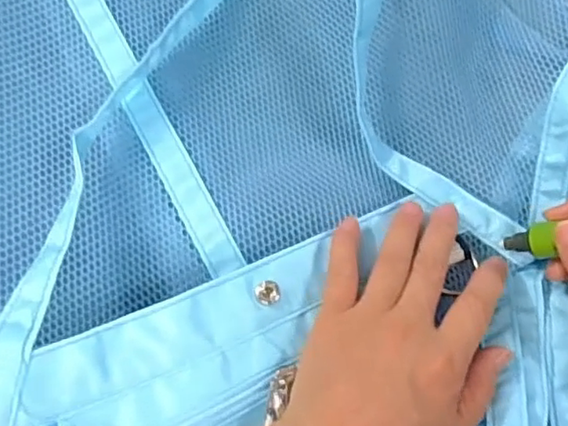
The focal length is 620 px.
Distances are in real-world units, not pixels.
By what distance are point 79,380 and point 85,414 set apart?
15 mm

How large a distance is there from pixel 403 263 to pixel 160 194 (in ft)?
0.456

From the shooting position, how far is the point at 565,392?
31.4cm

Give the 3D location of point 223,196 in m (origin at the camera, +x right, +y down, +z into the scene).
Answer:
(-0.033, -0.010, 0.349)

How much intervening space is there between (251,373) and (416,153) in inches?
6.15

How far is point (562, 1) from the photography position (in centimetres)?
35.1

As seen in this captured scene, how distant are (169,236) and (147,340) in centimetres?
7.0

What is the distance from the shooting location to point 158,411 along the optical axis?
0.936 ft

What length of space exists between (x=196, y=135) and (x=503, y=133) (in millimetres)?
179

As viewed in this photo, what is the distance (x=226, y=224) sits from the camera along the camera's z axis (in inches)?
13.36

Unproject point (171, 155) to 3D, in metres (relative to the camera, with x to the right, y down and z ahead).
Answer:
(-0.062, -0.033, 0.349)

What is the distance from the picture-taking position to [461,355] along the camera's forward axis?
274mm

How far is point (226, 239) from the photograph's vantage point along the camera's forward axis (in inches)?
13.24

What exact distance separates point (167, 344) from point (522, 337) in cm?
18.0

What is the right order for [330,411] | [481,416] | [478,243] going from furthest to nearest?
[478,243], [481,416], [330,411]

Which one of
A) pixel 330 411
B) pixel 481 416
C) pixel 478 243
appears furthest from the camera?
pixel 478 243

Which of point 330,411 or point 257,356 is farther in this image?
point 257,356

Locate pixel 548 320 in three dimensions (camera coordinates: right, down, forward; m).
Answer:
(0.142, 0.058, 0.324)

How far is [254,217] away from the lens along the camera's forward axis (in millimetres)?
347

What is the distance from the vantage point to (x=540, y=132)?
0.343 metres

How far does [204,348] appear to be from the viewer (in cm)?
29.4

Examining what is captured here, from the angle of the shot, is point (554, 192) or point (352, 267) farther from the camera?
point (554, 192)
